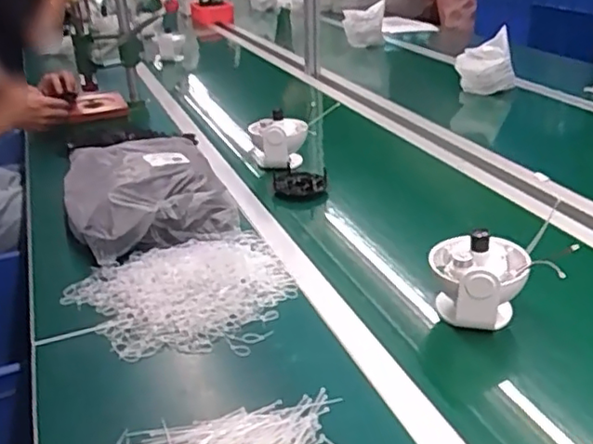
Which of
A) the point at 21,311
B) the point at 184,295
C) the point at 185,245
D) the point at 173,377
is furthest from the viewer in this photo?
the point at 21,311

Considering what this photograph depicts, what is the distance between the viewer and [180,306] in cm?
81.4

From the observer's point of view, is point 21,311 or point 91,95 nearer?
point 21,311

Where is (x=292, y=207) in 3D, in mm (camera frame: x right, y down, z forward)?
(-8, -27, 1156)

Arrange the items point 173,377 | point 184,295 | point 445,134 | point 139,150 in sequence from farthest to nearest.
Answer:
point 445,134 > point 139,150 > point 184,295 > point 173,377

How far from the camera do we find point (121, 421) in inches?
25.64

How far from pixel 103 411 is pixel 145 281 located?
9.14 inches

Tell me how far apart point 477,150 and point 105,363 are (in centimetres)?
91.1

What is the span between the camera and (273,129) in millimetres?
1240

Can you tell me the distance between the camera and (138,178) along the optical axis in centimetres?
105.0

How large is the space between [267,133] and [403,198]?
404 mm

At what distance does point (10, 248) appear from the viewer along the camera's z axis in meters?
1.370

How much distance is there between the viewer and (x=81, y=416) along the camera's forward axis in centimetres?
65.3

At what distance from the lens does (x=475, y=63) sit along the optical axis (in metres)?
1.747

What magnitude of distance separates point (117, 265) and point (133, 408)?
1.004 feet

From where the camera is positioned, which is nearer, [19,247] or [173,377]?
[173,377]

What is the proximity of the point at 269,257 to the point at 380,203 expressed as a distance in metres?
0.651

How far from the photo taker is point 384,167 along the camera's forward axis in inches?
61.04

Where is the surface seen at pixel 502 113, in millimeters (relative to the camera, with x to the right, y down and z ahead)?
(578, -304, 1732)

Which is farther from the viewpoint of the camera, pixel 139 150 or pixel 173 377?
pixel 139 150

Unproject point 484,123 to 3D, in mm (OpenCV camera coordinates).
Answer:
(535, -281, 1753)

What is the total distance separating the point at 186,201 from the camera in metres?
1.010

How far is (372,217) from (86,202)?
2.539ft
